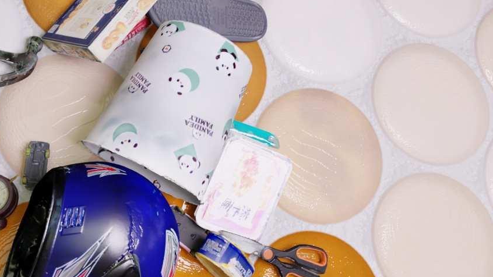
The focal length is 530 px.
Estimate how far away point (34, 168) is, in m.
0.945
